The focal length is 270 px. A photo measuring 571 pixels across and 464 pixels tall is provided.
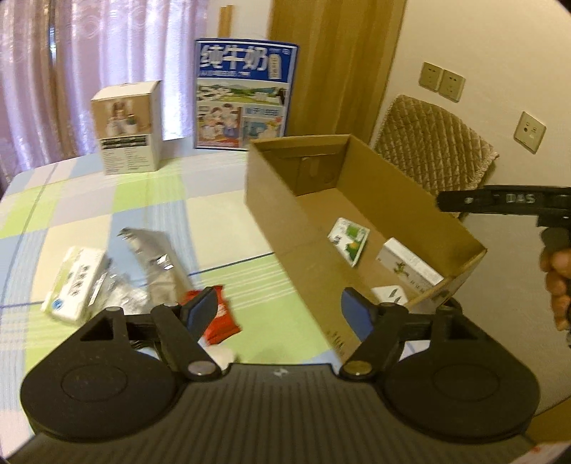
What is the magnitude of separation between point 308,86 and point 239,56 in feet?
0.993

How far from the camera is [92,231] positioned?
15.11 inches

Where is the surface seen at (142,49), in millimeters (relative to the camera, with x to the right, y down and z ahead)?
(-692, -899, 966)

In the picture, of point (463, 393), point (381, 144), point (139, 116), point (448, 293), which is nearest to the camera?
point (463, 393)

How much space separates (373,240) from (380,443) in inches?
17.83

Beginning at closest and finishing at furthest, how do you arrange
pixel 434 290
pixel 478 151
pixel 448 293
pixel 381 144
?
pixel 434 290 → pixel 448 293 → pixel 478 151 → pixel 381 144

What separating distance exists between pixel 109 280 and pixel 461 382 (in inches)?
16.05

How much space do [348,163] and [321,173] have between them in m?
0.059

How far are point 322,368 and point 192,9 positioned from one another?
4.896 feet

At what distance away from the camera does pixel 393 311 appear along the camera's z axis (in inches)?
3.64

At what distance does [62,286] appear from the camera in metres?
0.271

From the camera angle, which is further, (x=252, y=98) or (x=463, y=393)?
(x=252, y=98)

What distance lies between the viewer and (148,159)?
20.03 inches

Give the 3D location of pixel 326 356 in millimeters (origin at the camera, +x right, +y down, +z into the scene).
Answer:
(54, 153, 300)

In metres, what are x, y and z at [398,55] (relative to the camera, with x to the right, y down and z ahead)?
(0.416, -0.626, 0.740)

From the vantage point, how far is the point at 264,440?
0.128ft

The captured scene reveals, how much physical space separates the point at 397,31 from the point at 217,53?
66.9cm

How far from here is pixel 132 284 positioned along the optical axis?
0.330m

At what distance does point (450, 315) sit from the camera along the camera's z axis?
0.082m

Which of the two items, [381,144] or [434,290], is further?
[381,144]

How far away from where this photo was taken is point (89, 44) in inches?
31.21

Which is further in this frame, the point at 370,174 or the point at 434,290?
the point at 370,174

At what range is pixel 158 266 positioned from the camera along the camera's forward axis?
0.292 m
